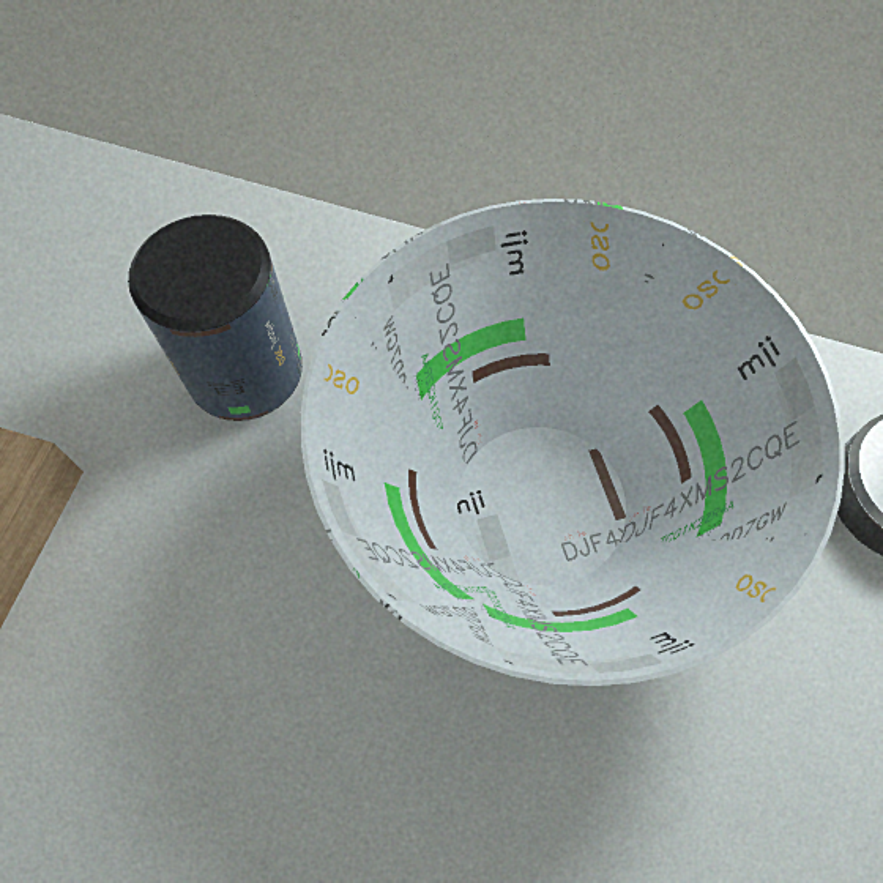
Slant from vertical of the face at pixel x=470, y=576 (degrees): 32
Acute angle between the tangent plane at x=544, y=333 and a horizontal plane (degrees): 59
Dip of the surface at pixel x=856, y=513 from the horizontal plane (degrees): 89
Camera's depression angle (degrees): 65
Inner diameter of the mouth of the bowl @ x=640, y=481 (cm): 24.0
